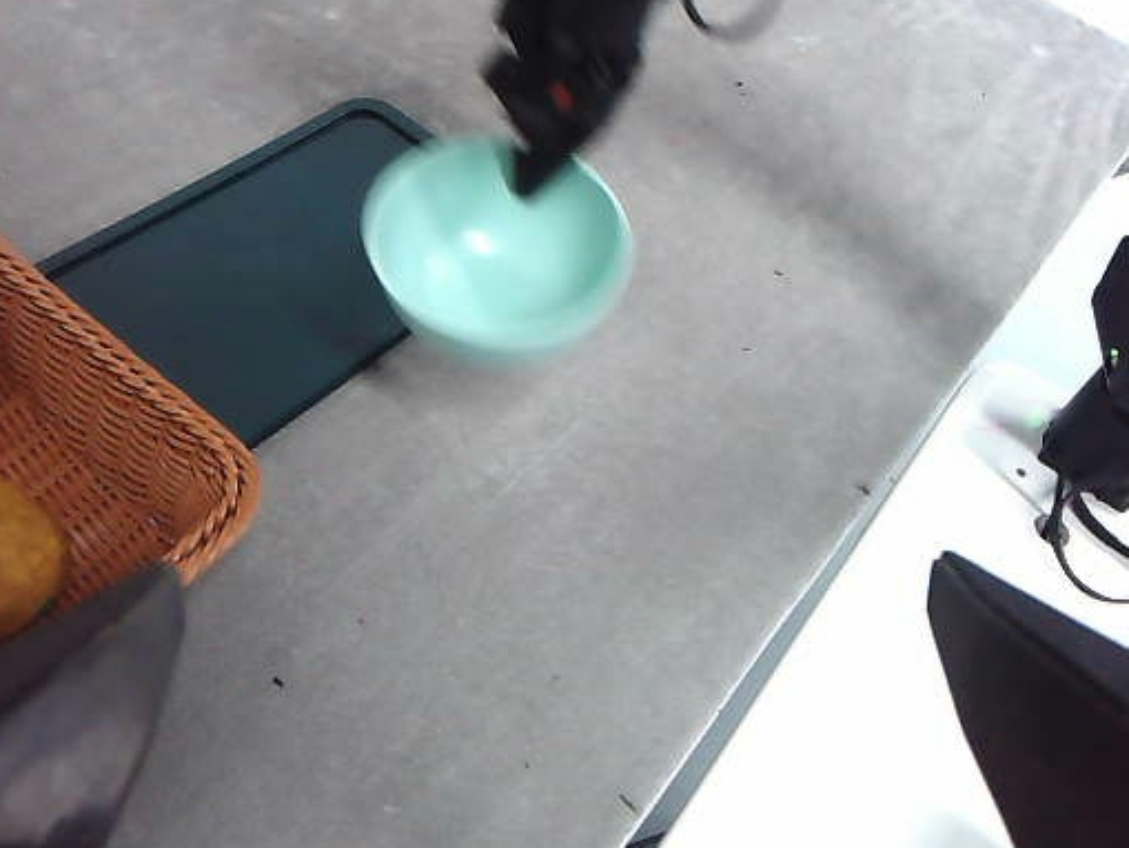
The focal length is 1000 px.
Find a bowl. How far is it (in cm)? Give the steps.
Pixel: (497, 243)
Opposite edges: (362, 209), (623, 286)
Size in pixels = √((623 − 362)² + (286 − 209)²) = 272 px
Actual size ≈ 13.6 cm
Distance = focal length × actual size / size in pixels = 1000 × 13.6 / 272 = 50.0 cm
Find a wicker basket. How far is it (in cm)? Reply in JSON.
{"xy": [123, 453], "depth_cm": 46.0}
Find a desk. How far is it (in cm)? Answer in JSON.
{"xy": [719, 476], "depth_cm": 54.5}
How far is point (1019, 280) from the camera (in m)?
0.693
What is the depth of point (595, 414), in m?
0.556
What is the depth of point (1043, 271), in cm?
70.5
